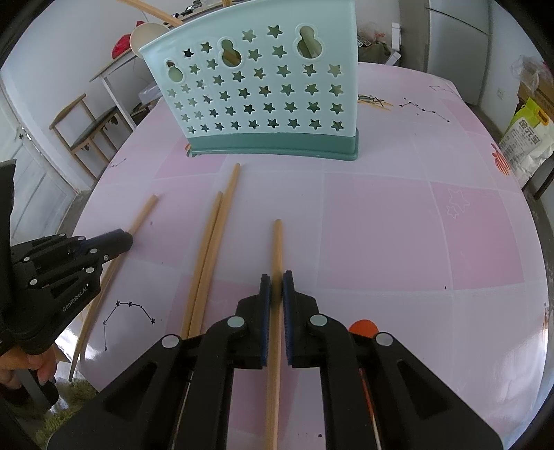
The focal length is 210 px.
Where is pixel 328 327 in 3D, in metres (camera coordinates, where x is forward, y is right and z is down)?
(0.073, 0.021, 0.038)

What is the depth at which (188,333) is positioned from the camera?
0.407ft

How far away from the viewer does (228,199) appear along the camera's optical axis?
0.576 feet

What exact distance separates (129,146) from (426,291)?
464 millimetres

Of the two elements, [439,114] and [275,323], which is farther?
[439,114]

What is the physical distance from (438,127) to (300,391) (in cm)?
30.6

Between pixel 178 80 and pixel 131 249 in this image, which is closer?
pixel 178 80

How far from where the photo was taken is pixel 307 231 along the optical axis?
15.0cm

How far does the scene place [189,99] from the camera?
0.166 meters

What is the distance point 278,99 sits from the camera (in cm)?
14.9

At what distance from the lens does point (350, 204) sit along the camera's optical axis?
0.154m

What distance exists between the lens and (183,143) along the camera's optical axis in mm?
255

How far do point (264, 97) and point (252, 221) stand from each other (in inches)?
4.06

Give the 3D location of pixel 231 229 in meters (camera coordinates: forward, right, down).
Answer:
(0.163, -0.033, 0.001)

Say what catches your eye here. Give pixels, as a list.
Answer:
- wooden chair [87, 128]
- printed bag [526, 138]

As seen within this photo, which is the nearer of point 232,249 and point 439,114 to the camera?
point 232,249

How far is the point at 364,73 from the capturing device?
0.295m

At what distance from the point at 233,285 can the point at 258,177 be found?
9.9 centimetres
